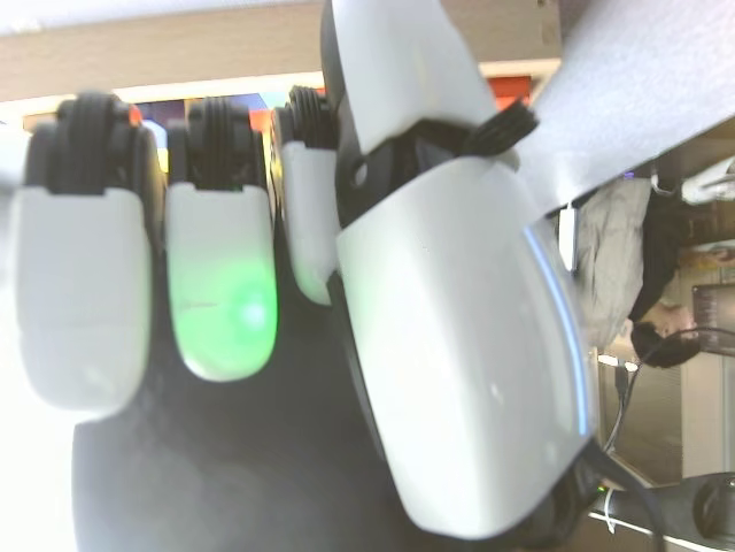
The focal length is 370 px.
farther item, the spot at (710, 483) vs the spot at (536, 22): The spot at (710, 483).
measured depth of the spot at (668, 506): 47.0 centimeters.
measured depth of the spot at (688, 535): 43.9 centimeters.
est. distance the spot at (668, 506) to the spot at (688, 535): 3.8 centimeters.
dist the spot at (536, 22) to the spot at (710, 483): 60.7 centimeters.
